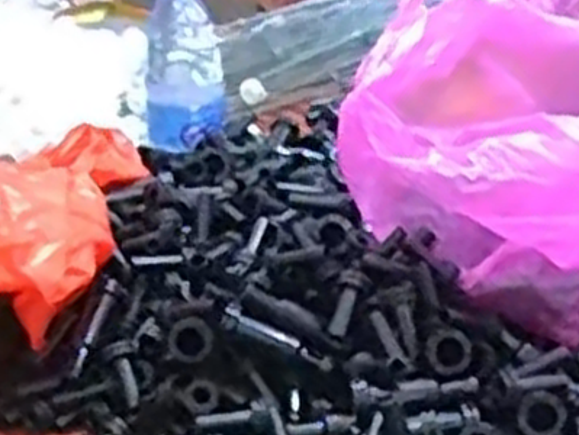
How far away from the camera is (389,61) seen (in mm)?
607

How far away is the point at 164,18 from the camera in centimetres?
86.4

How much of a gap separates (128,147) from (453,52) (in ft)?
0.882

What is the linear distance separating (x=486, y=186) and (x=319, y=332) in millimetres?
125

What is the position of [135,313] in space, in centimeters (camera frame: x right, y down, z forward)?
(-8.8, 5.5, 62.9)

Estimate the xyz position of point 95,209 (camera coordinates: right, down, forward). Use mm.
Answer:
(-112, -4, 634)

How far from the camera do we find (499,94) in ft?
2.413

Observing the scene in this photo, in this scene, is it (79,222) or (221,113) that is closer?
(79,222)

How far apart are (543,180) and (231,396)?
0.201 meters

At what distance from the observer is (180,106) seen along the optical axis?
882 millimetres

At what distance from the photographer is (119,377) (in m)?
0.589

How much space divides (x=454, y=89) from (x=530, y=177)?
0.179m

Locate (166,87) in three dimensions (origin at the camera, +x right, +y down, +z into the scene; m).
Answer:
(-0.098, -0.103, 0.882)

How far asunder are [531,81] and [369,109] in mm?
188

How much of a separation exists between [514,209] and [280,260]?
14.0cm

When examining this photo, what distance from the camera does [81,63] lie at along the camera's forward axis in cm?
111.2

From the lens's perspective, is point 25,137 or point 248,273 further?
point 25,137

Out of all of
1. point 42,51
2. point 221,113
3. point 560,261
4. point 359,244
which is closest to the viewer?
point 560,261

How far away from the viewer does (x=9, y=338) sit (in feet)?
2.151

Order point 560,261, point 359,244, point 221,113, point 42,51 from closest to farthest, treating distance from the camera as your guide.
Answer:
point 560,261 → point 359,244 → point 221,113 → point 42,51

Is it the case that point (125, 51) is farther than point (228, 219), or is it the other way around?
point (125, 51)

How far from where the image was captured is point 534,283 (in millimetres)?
580

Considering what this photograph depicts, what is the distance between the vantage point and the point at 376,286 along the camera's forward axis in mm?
606
